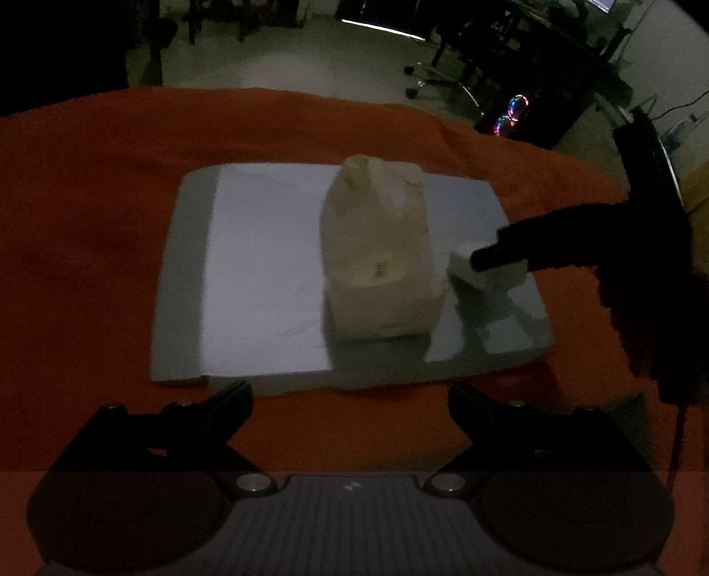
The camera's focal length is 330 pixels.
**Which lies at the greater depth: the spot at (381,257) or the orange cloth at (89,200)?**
the orange cloth

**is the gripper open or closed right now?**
it's open

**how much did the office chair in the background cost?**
can't tell from the photo

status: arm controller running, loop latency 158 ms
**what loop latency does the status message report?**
158 ms

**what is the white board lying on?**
an orange cloth

